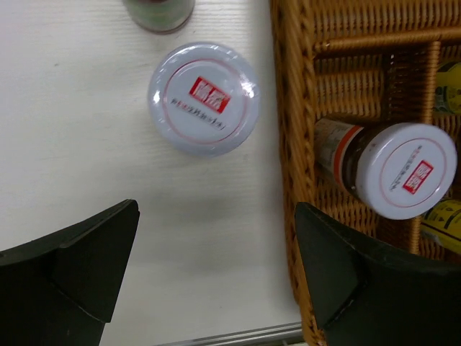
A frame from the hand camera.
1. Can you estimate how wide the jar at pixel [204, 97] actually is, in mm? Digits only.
60
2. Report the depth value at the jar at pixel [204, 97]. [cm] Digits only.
15
